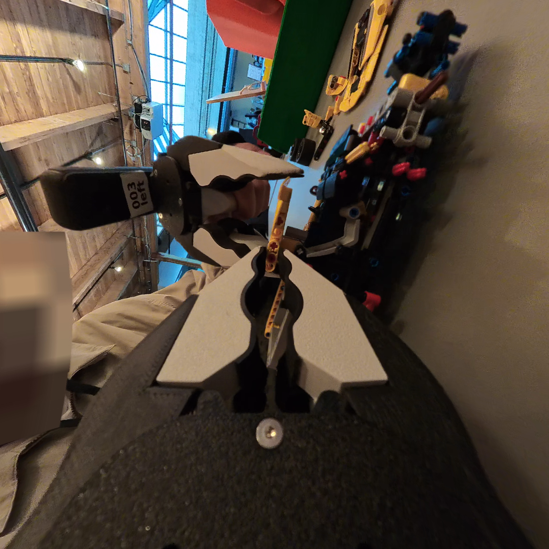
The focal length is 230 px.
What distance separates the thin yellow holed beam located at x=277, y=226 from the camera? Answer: The distance from the camera to the thin yellow holed beam located at x=277, y=226 is 14.3 centimeters.
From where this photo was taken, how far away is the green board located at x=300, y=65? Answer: Seen from the camera, the green board located at x=300, y=65 lies at a depth of 42.0 centimeters.
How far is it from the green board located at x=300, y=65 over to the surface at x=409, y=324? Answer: The distance of the green board located at x=300, y=65 from the surface at x=409, y=324 is about 50.1 centimeters.
